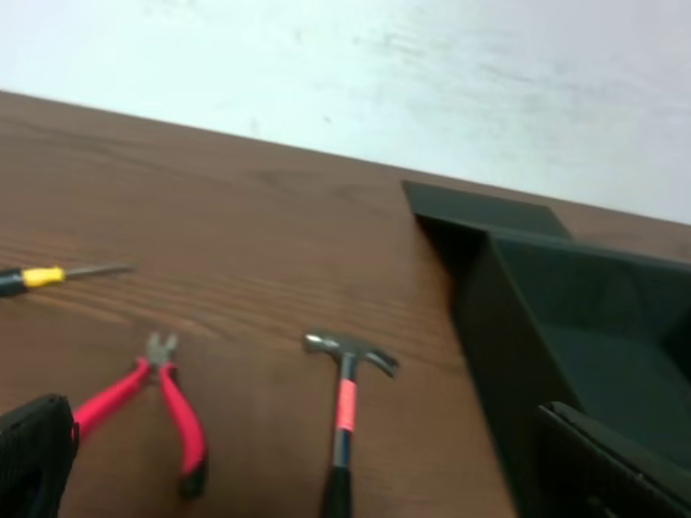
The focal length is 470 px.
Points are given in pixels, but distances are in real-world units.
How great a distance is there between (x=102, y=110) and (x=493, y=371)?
53.7 centimetres

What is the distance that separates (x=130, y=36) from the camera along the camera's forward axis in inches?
20.12

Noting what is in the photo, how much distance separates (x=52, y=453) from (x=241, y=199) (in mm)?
405

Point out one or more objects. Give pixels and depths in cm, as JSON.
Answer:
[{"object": "plain whitish wall", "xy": [315, 65], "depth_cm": 54.4}]

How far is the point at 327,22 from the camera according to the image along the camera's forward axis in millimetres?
517

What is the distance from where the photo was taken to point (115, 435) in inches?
9.59

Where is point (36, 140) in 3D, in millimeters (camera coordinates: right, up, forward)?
(-331, 127, 470)

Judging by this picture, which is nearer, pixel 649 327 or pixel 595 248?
pixel 595 248

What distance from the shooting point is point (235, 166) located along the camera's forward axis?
0.52 meters

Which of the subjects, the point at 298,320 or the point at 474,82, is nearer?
the point at 298,320

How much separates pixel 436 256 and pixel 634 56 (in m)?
0.34

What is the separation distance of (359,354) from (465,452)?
0.09 metres

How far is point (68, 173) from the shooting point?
0.43m

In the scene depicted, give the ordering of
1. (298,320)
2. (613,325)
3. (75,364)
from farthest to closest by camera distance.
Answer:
(613,325) > (298,320) > (75,364)

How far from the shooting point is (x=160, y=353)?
283 mm

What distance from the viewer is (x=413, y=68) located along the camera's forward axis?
0.55 m

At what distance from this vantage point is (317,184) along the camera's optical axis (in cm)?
53.5

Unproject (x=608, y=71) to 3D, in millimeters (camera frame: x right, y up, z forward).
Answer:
(304, 219, 570)
